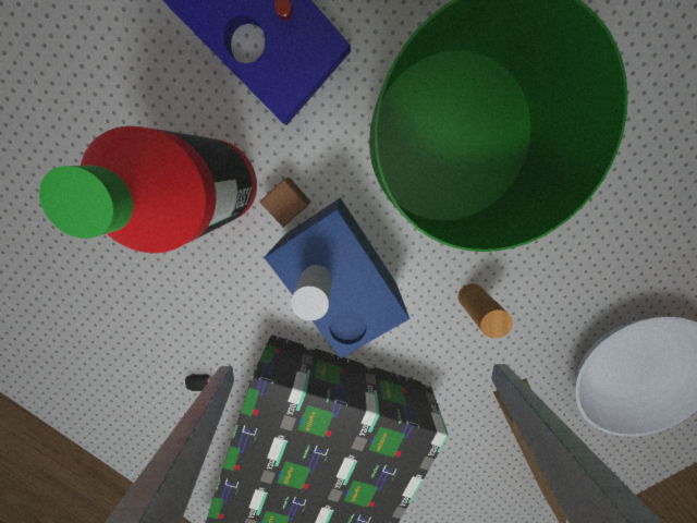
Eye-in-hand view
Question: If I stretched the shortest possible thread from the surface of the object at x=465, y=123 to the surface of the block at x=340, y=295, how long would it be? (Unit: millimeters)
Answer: about 32 millimeters

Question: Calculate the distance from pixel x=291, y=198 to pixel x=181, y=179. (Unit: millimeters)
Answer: about 95 millimeters

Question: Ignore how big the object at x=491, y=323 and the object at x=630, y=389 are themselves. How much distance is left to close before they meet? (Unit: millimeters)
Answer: about 98 millimeters

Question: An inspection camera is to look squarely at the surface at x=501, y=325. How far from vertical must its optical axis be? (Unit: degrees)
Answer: about 0°

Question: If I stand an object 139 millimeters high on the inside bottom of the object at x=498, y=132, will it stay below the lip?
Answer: no

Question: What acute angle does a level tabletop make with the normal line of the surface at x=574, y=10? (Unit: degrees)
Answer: about 0°

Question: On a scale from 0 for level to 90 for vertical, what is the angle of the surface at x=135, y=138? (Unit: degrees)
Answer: about 54°

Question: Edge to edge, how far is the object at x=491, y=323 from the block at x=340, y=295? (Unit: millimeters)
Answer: about 59 millimeters

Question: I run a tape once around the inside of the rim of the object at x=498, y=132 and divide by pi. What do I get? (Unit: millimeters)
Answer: about 129 millimeters

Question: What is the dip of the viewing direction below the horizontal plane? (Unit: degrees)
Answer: about 73°

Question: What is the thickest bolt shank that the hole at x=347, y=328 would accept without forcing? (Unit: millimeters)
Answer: about 27 millimeters

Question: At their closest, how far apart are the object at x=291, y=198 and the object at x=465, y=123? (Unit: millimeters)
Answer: about 57 millimeters

